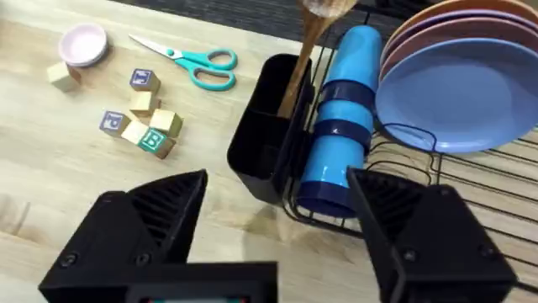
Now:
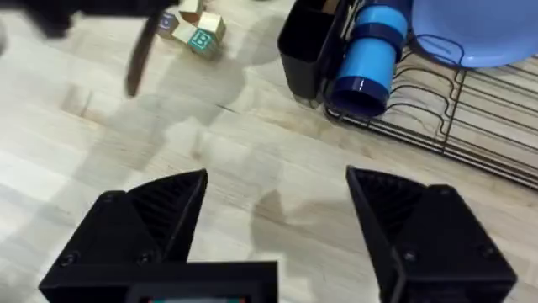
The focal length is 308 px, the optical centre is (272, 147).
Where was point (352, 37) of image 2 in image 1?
[315, 132]
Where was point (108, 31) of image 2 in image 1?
[52, 132]
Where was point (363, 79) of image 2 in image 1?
[330, 184]
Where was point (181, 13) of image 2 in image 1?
[132, 111]
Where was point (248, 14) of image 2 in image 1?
[206, 106]
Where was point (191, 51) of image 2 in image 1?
[143, 151]
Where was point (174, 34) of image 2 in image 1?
[123, 134]
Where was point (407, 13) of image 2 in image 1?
[370, 105]
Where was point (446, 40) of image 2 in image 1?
[416, 128]
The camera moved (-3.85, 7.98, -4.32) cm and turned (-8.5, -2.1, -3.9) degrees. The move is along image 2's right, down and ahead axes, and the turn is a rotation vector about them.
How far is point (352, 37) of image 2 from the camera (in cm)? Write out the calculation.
In image 1: (315, 132)
Lens distortion: small
With the camera's turn undone = (315, 132) rotated by (8.5, 2.1, 3.9) degrees = (330, 89)
Disparity in y = 89 - 37 = 52 px
Pixels from centre = 89 - 147 = -58 px
Depth = (focal length · move down - pixels from centre · move ahead) / disparity = (308 · 7.98 - (-58) · (-4.32)) / 52 = (2457.84 - 250.56) / 52 = 2207.28 / 52 = 42.4 cm
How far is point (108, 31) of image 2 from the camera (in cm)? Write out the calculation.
In image 1: (52, 132)
Lens distortion: small
With the camera's turn undone = (52, 132) rotated by (8.5, 2.1, 3.9) degrees = (67, 72)
Disparity in x = 67 - 108 = -41 px
Pixels from centre = 67 - 272 = -205 px
Depth = (focal length · move right - pixels from centre · move ahead) / disparity = (308 · (-3.85) - (-205) · (-4.32)) / (-41) = (-1185.8 - 885.6) / (-41) = -2071.4 / (-41) = 50.5 cm
